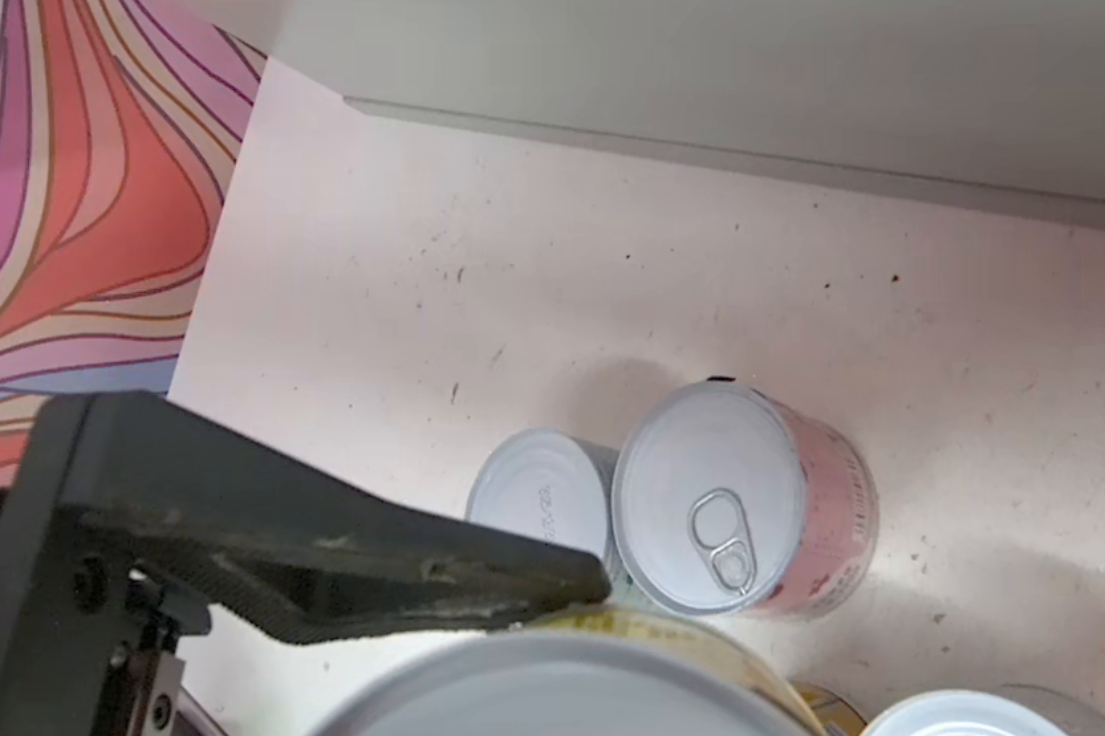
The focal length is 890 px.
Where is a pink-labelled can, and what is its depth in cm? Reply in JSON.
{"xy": [742, 486], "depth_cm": 29.5}
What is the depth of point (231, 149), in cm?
77.0
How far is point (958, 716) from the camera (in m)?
0.238
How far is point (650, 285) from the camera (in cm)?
41.4
